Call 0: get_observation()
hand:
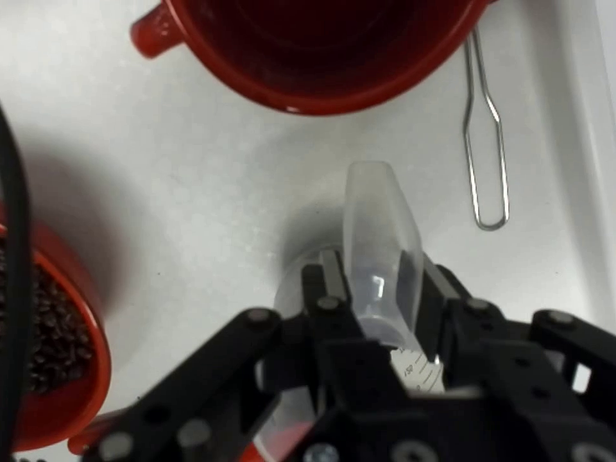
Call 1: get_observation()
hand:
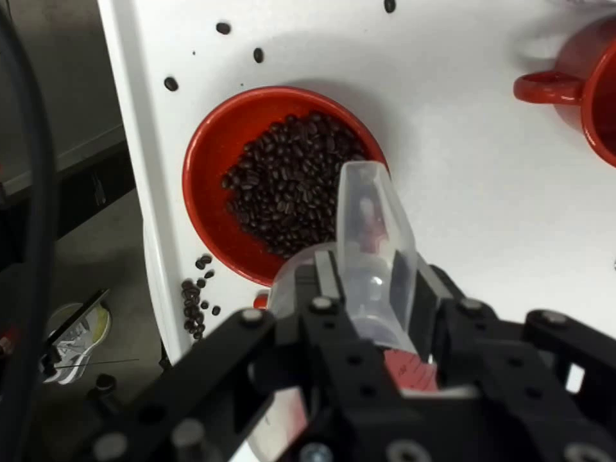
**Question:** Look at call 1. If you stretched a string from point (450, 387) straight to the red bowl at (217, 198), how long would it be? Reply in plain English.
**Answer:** roughly 31.8 centimetres

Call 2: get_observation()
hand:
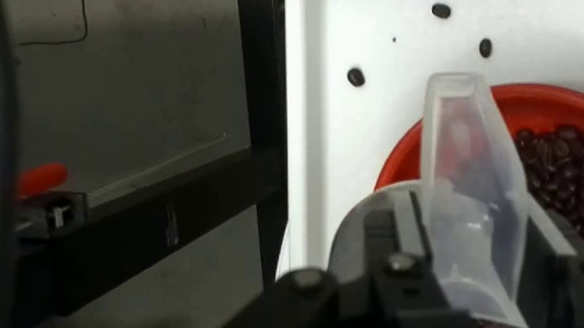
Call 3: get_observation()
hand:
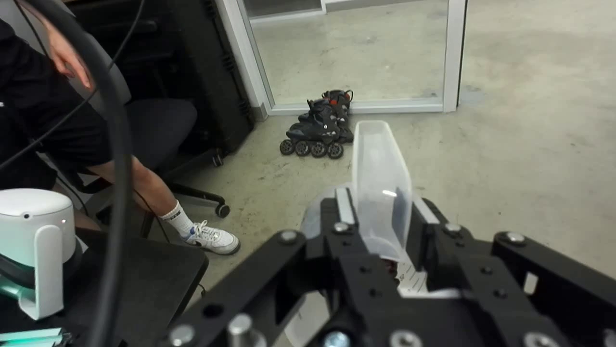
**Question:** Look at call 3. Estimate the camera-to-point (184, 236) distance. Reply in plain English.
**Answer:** It's roughly 153.8 centimetres from the lens.

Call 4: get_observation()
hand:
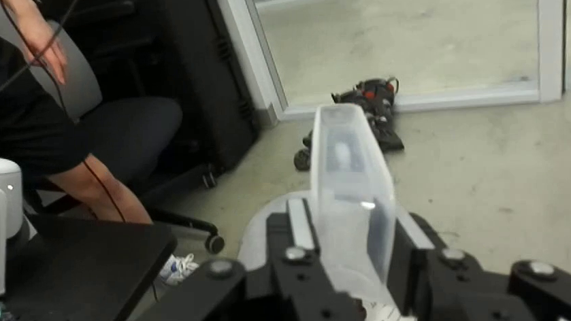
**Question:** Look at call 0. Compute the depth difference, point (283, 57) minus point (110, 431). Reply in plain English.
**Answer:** Around 11.3 centimetres deeper.

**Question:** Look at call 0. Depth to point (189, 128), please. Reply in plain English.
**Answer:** I'd say 22.0 centimetres.

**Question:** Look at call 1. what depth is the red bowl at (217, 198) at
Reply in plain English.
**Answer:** Somewhere near 40.4 centimetres.

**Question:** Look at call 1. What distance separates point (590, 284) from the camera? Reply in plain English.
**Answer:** 40.3 centimetres.

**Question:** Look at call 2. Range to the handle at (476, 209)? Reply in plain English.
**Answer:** It's about 15.6 centimetres away.

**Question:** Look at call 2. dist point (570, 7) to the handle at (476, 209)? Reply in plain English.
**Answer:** Roughly 24.4 centimetres.

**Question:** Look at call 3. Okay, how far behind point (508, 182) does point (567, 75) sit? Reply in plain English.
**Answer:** Estimated 50.1 centimetres.

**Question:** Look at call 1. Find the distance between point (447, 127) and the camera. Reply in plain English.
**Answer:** Around 36.9 centimetres.

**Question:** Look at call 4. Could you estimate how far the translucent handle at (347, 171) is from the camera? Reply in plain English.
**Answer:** It's roughly 17.2 centimetres from the lens.

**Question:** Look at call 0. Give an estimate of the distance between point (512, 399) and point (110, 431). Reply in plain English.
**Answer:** Close to 7.3 centimetres.

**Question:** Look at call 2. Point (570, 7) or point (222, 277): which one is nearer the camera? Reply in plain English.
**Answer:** That would be point (570, 7).

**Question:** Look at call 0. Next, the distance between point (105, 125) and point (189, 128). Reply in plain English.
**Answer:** It's about 4.0 centimetres.

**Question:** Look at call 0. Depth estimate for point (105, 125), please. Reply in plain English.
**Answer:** 21.8 centimetres from the camera.

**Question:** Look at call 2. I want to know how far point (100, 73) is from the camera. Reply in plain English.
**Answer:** I'd estimate 139.7 centimetres.

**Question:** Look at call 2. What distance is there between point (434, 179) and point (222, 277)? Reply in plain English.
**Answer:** 123.2 centimetres

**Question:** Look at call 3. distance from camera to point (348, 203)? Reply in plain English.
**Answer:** It's roughly 15.1 centimetres from the lens.

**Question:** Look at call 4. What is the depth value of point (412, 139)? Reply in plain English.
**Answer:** The depth is 201.9 centimetres.

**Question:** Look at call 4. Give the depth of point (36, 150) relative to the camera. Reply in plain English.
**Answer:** I'd say 120.5 centimetres.

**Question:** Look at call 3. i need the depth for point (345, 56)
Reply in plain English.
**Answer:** Approximately 280.7 centimetres.

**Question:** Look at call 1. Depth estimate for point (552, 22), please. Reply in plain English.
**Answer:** It's 33.1 centimetres away.

